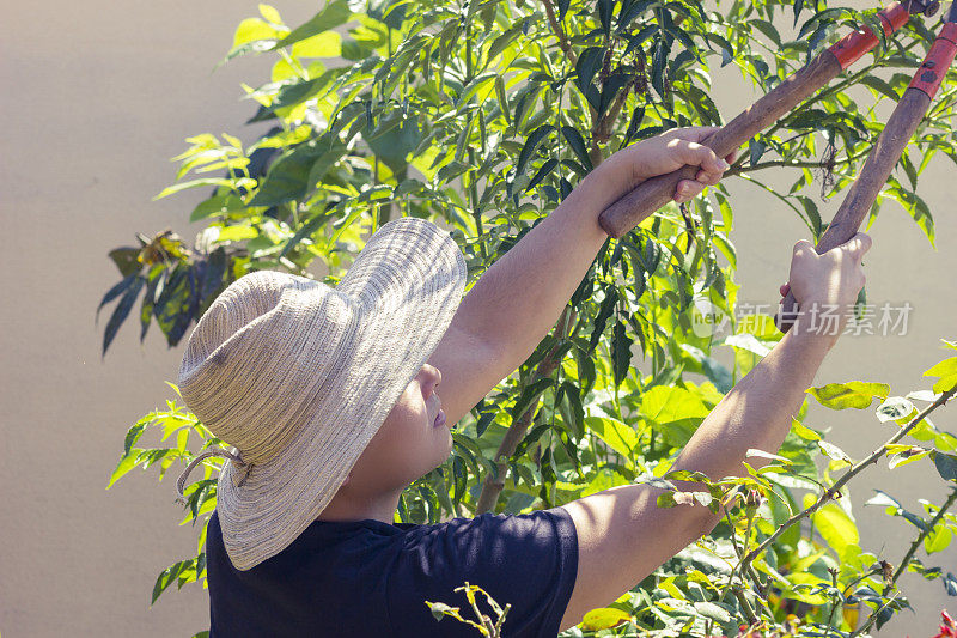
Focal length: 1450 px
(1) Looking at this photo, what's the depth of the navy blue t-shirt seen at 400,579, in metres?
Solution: roughly 1.433 metres
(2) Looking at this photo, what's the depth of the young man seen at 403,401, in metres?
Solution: roughly 1.535 metres
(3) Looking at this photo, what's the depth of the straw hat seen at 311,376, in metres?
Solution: roughly 1.480 metres
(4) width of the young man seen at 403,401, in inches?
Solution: roughly 17.2 inches
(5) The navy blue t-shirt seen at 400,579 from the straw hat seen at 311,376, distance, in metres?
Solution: roughly 0.225 metres
